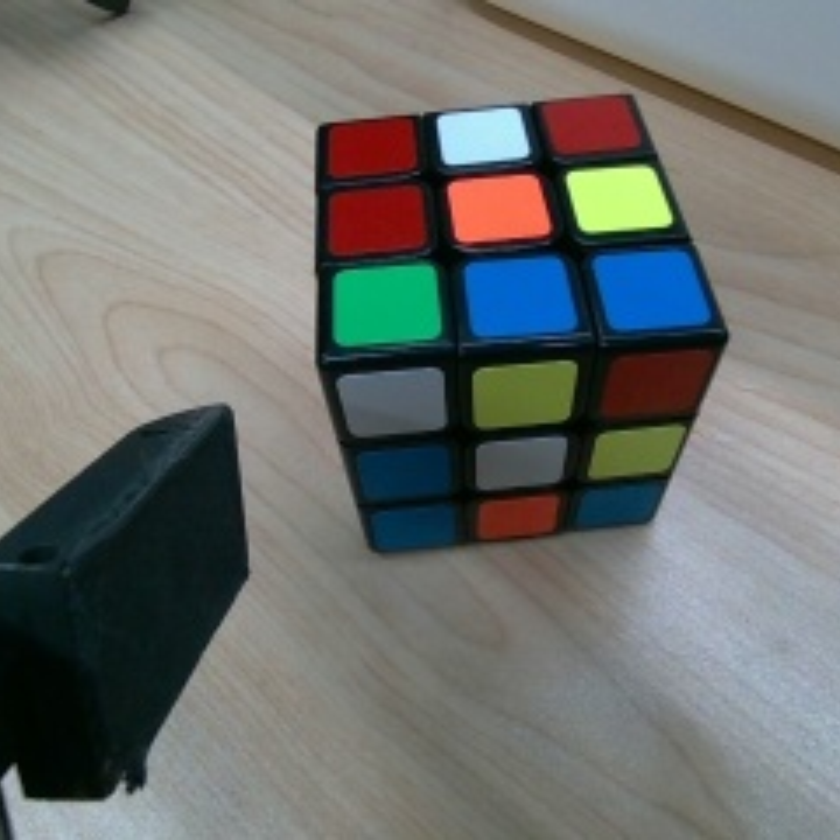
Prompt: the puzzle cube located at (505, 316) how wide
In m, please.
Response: It's about 0.054 meters across.

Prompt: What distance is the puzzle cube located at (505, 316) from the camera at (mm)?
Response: Maybe 104 millimeters.

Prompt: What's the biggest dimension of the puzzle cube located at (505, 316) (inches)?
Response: Estimated 3.0 inches.

